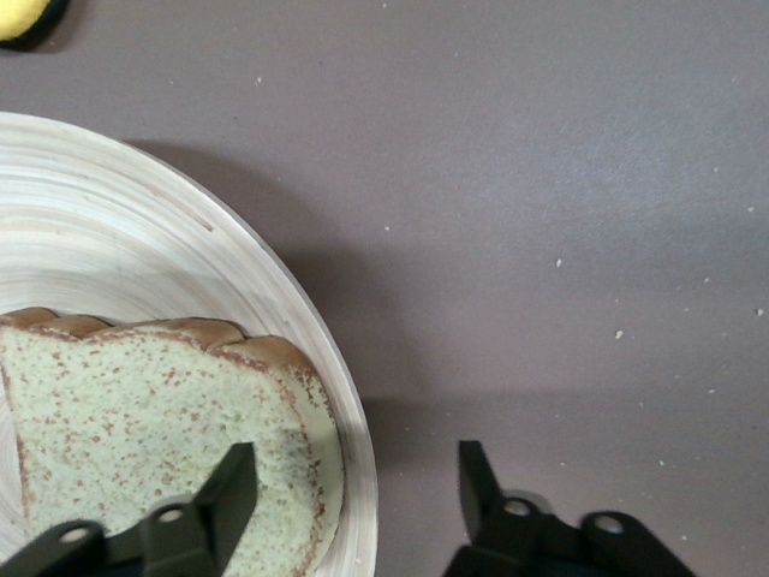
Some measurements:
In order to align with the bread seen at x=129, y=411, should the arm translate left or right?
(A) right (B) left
B
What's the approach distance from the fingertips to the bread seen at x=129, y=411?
0.8 cm
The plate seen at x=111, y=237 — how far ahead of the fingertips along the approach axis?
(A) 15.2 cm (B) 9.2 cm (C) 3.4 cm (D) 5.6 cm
C
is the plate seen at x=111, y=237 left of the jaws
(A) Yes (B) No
A
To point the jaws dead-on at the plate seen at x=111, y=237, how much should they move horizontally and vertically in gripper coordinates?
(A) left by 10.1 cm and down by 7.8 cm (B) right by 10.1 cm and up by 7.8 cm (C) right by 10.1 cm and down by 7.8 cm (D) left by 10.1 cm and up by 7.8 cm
D
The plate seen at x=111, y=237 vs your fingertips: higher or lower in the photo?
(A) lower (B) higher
B
